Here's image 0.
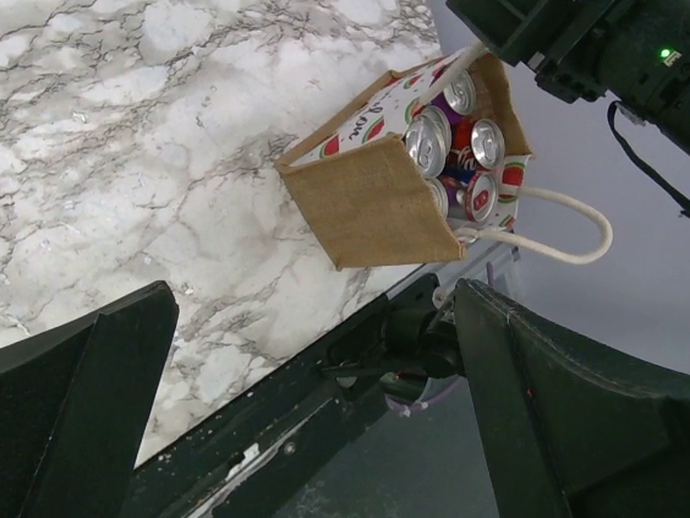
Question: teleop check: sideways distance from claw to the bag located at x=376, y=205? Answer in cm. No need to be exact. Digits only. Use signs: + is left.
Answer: -4

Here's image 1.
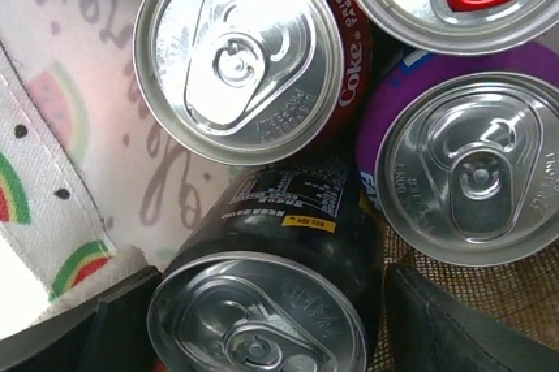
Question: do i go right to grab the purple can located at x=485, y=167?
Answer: yes

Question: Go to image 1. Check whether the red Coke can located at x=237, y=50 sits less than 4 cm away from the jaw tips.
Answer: no

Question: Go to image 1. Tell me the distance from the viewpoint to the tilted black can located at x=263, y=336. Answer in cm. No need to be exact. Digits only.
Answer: 12

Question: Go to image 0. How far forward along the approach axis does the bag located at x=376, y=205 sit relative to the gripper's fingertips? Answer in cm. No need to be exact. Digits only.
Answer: 22

